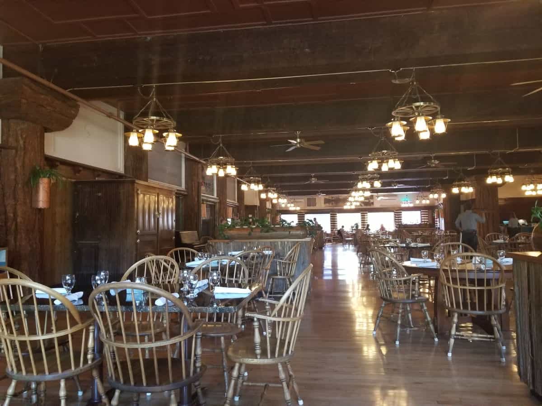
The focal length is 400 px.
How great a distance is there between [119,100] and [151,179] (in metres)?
2.37

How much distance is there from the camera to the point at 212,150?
11.3 metres

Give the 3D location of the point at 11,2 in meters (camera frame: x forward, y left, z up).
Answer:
(3.94, 2.57, 1.99)

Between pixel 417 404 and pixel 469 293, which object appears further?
pixel 469 293

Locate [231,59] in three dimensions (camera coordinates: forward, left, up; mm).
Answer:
(4672, 465, 1687)

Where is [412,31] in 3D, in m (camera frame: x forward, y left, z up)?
(4.33, -1.54, 1.87)

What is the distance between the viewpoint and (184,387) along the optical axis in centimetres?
236

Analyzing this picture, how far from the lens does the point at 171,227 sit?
906 centimetres

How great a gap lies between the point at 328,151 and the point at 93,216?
6.01 meters

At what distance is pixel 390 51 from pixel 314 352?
3.28 meters

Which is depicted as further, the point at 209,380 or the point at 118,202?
the point at 118,202

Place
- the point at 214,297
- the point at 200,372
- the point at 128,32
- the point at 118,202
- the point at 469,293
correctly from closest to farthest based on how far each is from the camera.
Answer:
the point at 200,372 → the point at 214,297 → the point at 469,293 → the point at 128,32 → the point at 118,202

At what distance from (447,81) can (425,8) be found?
2406 mm

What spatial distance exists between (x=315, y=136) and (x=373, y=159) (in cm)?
355

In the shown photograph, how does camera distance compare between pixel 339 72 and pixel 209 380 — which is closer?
pixel 209 380

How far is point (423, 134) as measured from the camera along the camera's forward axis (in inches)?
169

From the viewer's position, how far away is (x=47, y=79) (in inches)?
204

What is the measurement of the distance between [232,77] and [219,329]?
10.2ft

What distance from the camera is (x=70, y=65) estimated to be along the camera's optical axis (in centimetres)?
506

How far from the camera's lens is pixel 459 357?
3.45m

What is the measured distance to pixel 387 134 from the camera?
30.7 feet

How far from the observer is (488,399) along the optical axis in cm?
261

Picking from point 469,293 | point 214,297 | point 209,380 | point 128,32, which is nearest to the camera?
point 214,297
